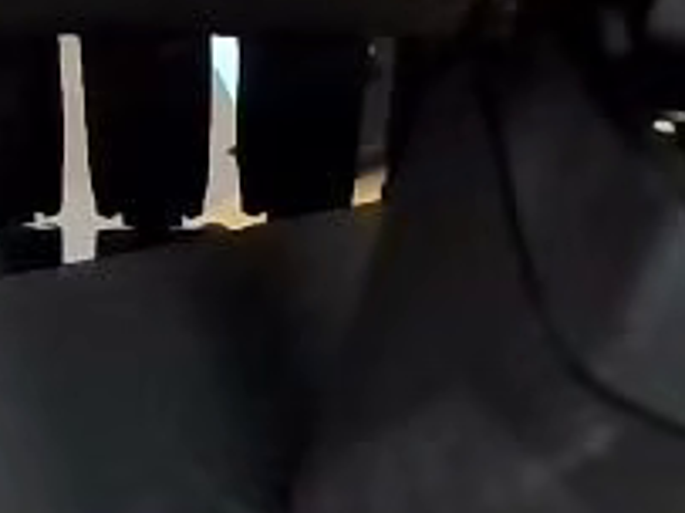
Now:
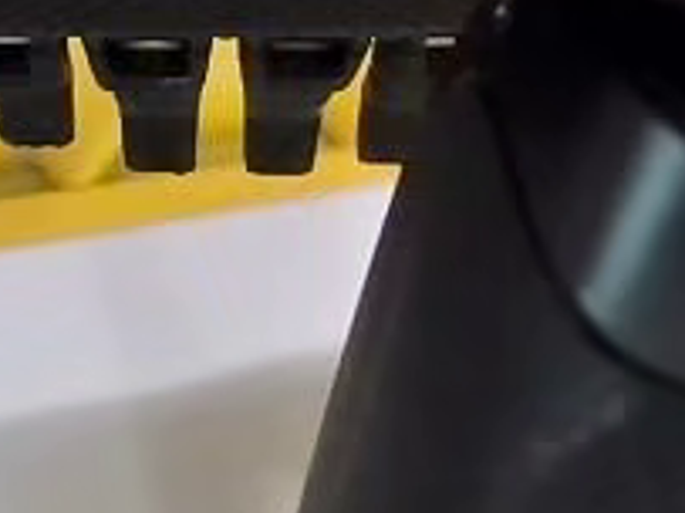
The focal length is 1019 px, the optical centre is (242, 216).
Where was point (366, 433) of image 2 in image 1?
on the gripper
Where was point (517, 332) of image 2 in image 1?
on the gripper
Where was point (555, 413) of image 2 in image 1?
on the gripper
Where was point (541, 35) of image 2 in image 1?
on the gripper
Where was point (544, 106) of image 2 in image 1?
on the gripper
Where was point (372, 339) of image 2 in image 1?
on the gripper
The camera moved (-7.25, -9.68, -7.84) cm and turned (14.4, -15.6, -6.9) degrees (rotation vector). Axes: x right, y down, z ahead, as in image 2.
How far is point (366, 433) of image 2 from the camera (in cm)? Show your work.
Same point in image 1: it moves with the camera, so can't triangulate
Depth ≈ 8.3 cm
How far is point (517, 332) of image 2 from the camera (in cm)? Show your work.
Same point in image 1: it moves with the camera, so can't triangulate
Depth ≈ 7.2 cm
